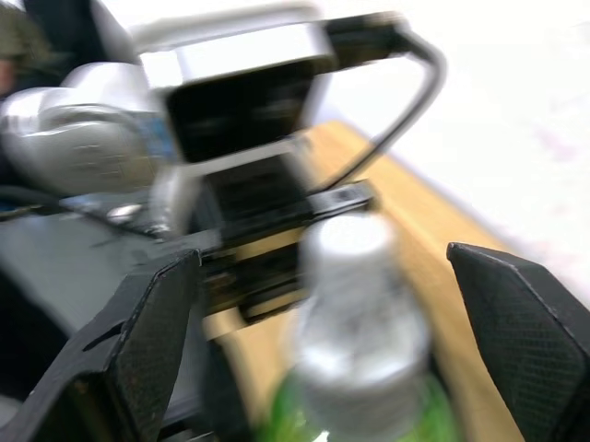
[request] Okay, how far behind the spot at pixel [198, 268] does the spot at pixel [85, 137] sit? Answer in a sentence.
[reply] It's 7.1 cm deeper.
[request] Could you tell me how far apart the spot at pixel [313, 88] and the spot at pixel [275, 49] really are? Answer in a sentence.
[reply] My estimate is 1.7 cm.
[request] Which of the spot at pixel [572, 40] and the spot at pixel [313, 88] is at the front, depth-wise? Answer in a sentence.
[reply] The spot at pixel [313, 88] is in front.
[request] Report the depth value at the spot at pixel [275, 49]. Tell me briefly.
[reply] Roughly 8.5 cm from the viewpoint.
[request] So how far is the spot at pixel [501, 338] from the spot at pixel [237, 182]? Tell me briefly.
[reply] 8.7 cm
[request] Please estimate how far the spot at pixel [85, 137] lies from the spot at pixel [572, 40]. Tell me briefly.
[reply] Estimated: 31.7 cm.
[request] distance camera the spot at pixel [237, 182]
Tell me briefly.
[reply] 12.3 cm or so.
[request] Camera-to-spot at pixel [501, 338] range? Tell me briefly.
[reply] About 7.8 cm from the camera.
